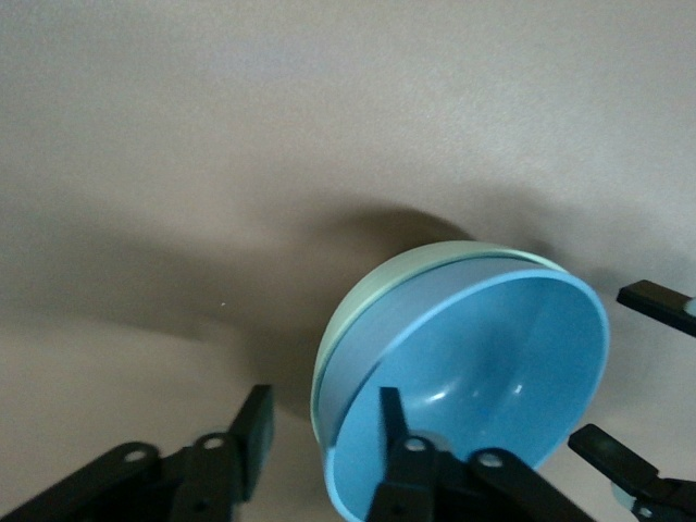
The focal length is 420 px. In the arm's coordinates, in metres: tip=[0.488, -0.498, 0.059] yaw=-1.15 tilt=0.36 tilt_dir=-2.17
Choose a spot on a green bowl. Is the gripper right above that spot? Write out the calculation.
Green bowl: at (370, 291)
Where the gripper would land: (324, 425)
Offset right in the image ≈ 0.022 m
Offset up in the image ≈ 0.049 m
Image right, in the arm's axes = (cos(yaw), sin(yaw)) = (cos(-1.15), sin(-1.15)) = (0.408, -0.913)
Image up, in the arm's axes = (-sin(yaw), cos(yaw)) = (0.913, 0.408)
Move = offset right * image right + offset up * image up = 0.022 * (0.408, -0.913) + 0.049 * (0.913, 0.408) = (0.054, 0.000) m
Target = tip + move = (0.488, -0.498) + (0.054, 0.000) = (0.542, -0.498) m
Length of the move = sqrt(0.054^2 + 0.000^2) = 0.054 m
Lined up (within 0.02 m)? 0.054 >= 0.02, so no
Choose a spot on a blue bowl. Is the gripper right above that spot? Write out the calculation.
Blue bowl: at (489, 370)
Where the gripper would land: (324, 425)
Offset right in the image ≈ 0.094 m
Offset up in the image ≈ -0.018 m (as if seen from straight overhead; perspective puts the point's pixel above the landing spot)
Image right, in the arm's axes = (cos(yaw), sin(yaw)) = (cos(-1.15), sin(-1.15)) = (0.408, -0.913)
Image up, in the arm's axes = (-sin(yaw), cos(yaw)) = (0.913, 0.408)
Move = offset right * image right + offset up * image up = 0.094 * (0.408, -0.913) + (-0.018) * (0.913, 0.408) = (0.022, -0.093) m
Target = tip + move = (0.488, -0.498) + (0.022, -0.093) = (0.510, -0.591) m
Length of the move = sqrt(0.022^2 + (-0.093)^2) = 0.096 m
Lined up (within 0.02 m)? 0.096 >= 0.02, so no
